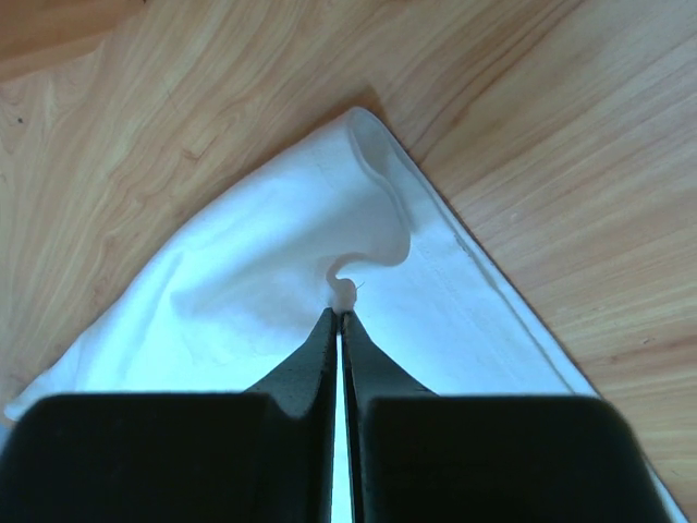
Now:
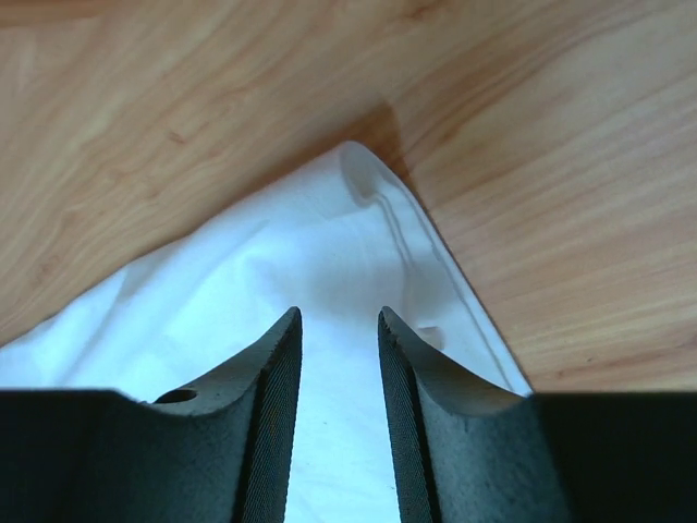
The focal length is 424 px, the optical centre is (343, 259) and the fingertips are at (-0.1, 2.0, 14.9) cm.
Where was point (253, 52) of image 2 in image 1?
[248, 60]
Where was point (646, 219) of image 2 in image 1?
[696, 183]
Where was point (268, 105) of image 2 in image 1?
[271, 110]
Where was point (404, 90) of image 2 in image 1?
[405, 77]
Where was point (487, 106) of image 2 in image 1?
[496, 80]
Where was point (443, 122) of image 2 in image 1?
[451, 104]
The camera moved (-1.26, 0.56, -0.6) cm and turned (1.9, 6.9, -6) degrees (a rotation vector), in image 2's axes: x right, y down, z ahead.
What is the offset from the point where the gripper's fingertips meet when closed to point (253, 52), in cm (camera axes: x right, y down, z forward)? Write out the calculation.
Match in image 1: (248, 60)
Lens distortion: small
With the camera's turn undone = (248, 60) rotated by (-1.9, -6.9, 6) degrees = (216, 59)
Shift in x = 216 - 253 = -37 px
Pixels from centre = 216 - 343 = -127 px
Depth = (focal length · move right - pixels from centre · move ahead) / shift = (424 · (-1.26) - (-127) · (-0.6)) / (-37) = (-534.24 - 76.2) / (-37) = -610.44 / (-37) = 16.5 cm
Right of the camera = (x - centre x) · depth / focal length = (253 - 343) · 16.5 / 424 = -3.5 cm
Down from the camera = (y - centre y) · depth / focal length = (52 - 259) · 16.5 / 424 = -8.1 cm
Offset = (right, down, depth) - fingertips = (-3.5, -8.1, 16.5) - (-0.1, 2.0, 14.9) = (-3.4, -10.1, 1.6) cm
Would closing now pinch that exact spot? no
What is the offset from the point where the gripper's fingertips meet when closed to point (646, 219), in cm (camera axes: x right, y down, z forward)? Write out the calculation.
Match in image 1: (696, 183)
Lens distortion: small
With the camera's turn undone = (696, 183) rotated by (-1.9, -6.9, 6) degrees = (621, 235)
Shift in x = 621 - 646 = -25 px
Pixels from centre = 621 - 343 = 278 px
Depth = (focal length · move right - pixels from centre · move ahead) / shift = (424 · (-1.26) - 278 · (-0.6)) / (-25) = (-534.24 - (-166.8)) / (-25) = -367.44 / (-25) = 14.7 cm
Right of the camera ≈ 10.7 cm
Down from the camera ≈ -1.4 cm
Offset = (right, down, depth) - fingertips = (10.7, -1.4, 14.7) - (-0.1, 2.0, 14.9) = (10.8, -3.4, -0.2) cm
Would closing now pinch that exact spot? no
